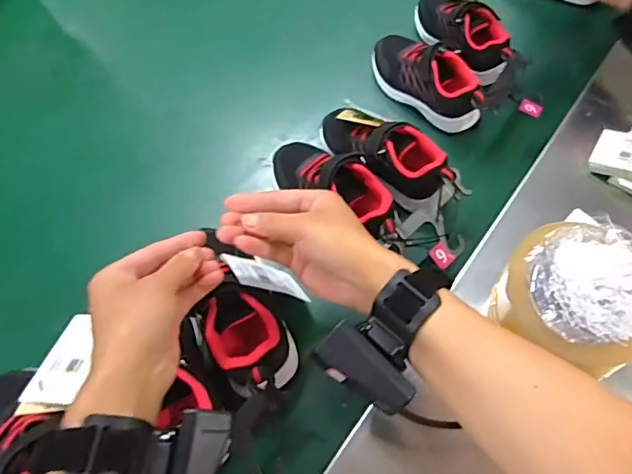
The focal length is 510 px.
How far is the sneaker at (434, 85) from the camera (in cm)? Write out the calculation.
Edges: (375, 45), (480, 114)
True span across the view ≈ 14.8 cm
Span in the image = √((480 - 375)² + (114 - 45)²) = 126 px
Depth = focal length · true span / span in the image = 510 · 14.8 / 126 = 59.9 cm
